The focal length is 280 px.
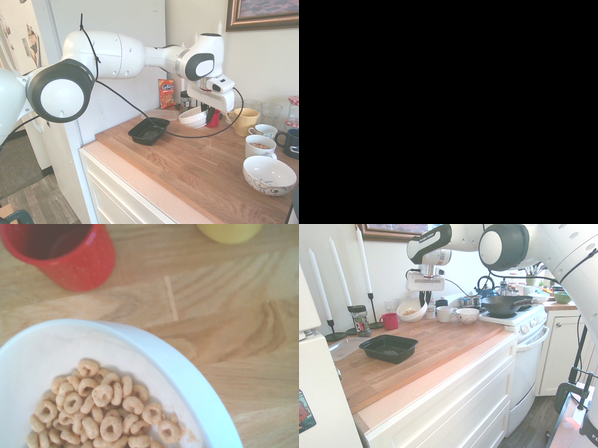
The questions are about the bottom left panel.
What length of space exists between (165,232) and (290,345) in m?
0.17

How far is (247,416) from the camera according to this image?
263 mm

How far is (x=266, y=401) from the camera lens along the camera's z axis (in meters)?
0.26

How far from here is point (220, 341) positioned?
0.28 m

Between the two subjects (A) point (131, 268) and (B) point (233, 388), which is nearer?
(B) point (233, 388)

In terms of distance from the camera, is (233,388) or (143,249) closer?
(233,388)

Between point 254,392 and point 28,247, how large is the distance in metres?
0.25

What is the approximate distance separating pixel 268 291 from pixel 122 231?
167mm

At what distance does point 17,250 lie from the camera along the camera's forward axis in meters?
0.24

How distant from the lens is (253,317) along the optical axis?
0.28 meters

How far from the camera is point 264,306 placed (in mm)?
281

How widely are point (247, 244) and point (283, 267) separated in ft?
0.14

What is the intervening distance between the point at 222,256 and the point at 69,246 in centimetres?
16.6

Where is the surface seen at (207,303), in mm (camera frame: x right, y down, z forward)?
(58, -31, 287)

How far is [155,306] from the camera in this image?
29.3 centimetres

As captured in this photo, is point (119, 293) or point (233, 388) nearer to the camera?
point (233, 388)

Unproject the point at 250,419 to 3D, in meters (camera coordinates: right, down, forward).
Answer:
(0.093, 0.079, 0.262)

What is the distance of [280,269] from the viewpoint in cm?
28.6

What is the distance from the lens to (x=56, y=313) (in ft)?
1.00

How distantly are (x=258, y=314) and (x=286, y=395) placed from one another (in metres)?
0.08

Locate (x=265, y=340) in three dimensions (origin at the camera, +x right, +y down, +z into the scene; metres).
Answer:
(0.111, 0.007, 0.274)
